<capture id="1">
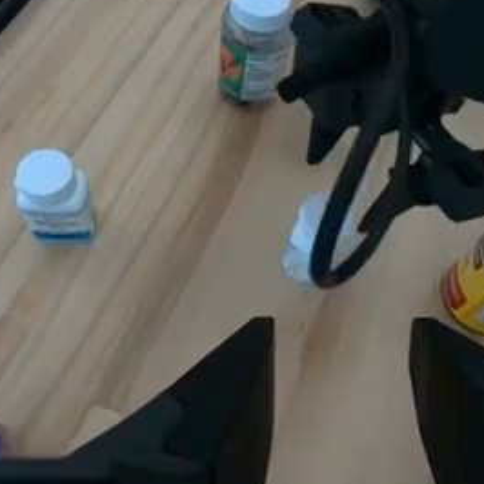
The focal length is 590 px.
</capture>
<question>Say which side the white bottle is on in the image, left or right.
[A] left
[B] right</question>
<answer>A</answer>
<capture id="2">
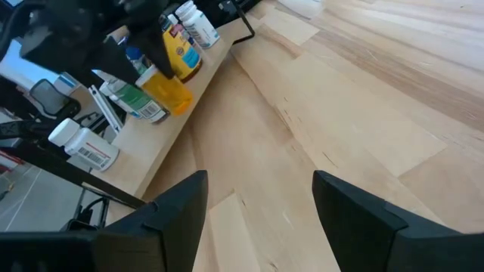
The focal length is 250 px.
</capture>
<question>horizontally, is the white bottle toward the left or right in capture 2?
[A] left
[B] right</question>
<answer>A</answer>
